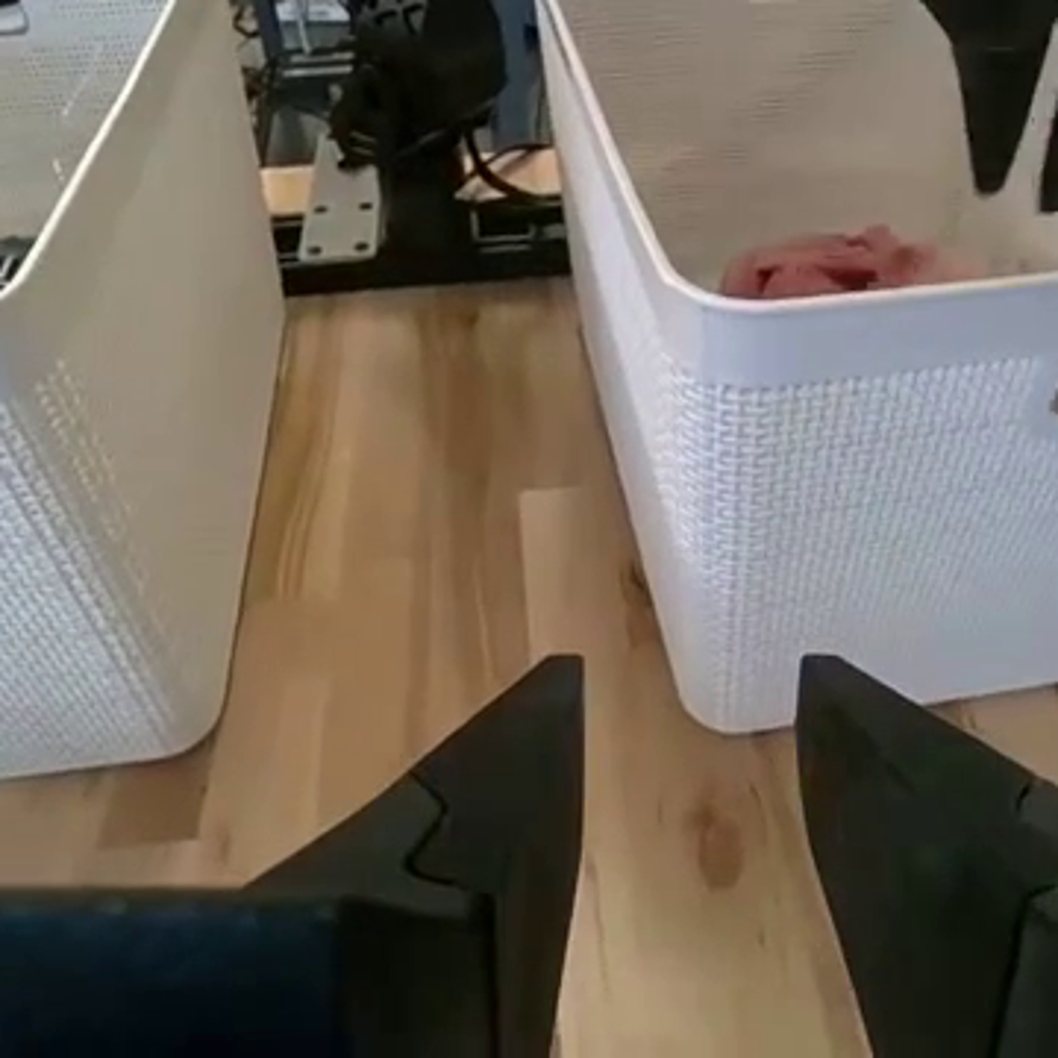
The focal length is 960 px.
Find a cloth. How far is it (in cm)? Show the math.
Pixel: (815, 265)
Opposite edges: (725, 274), (941, 251)
Apparent size = sqrt((941 - 725)^2 + (274 - 251)^2) = 217 px
Actual size ≈ 10.6 cm
Distance from the camera = focal length * actual size / apparent size = 960 * 10.6 / 217 = 46.9 cm
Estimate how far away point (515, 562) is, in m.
0.457
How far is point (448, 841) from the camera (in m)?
0.063
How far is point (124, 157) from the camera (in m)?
0.306
